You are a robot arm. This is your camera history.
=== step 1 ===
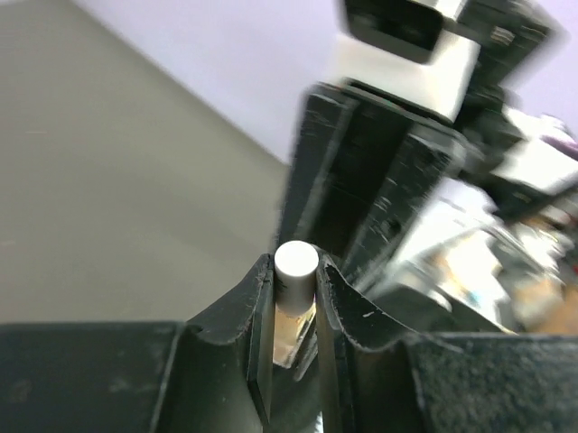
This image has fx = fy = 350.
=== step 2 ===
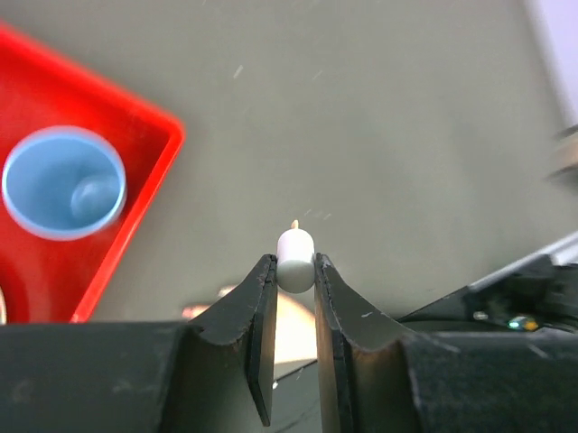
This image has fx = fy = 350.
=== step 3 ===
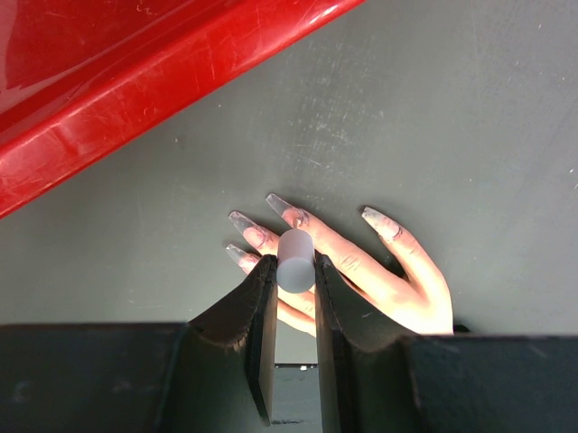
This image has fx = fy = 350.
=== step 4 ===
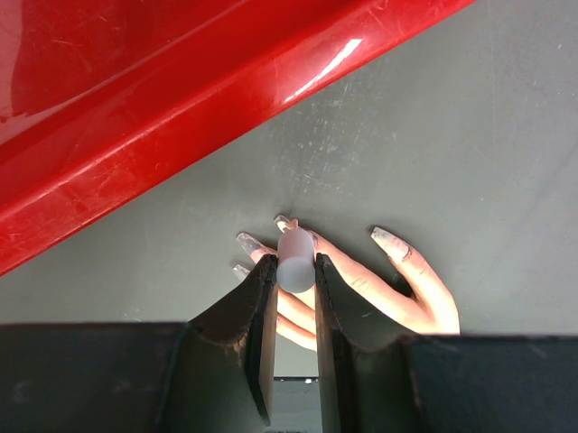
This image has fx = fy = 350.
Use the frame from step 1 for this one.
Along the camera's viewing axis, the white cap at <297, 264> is 13 cm out.
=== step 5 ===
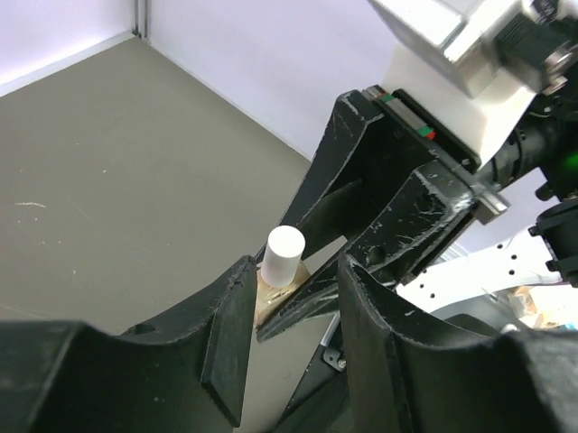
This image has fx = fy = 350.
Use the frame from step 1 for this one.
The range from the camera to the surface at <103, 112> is 61 cm.
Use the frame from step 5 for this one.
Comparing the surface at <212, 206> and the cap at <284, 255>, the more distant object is the surface at <212, 206>.
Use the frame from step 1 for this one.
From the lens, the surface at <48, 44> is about 62 cm away.
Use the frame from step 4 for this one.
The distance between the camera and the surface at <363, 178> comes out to 19 cm.
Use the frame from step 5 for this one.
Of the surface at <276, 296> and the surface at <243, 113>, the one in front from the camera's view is the surface at <276, 296>.
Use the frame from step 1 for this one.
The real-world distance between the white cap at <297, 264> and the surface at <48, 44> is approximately 73 cm.
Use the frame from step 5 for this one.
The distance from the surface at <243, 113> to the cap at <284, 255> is 71 cm.
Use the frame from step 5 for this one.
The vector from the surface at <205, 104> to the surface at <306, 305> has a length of 70 cm.
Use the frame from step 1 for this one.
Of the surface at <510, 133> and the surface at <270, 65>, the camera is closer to the surface at <510, 133>.
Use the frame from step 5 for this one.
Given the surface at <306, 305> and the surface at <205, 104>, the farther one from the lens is the surface at <205, 104>.
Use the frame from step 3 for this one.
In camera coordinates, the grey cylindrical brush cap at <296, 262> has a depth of 13 cm.
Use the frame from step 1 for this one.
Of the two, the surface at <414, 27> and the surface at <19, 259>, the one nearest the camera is the surface at <414, 27>.
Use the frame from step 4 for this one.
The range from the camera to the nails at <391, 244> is 20 cm.
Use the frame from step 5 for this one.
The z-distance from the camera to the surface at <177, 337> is 7 cm.
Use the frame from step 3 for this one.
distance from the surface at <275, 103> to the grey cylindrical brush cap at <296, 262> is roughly 8 cm
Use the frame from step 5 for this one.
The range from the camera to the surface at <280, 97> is 78 cm.
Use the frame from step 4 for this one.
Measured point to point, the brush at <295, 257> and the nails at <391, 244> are 9 cm apart.
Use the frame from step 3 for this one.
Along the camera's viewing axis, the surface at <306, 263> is 13 cm out.
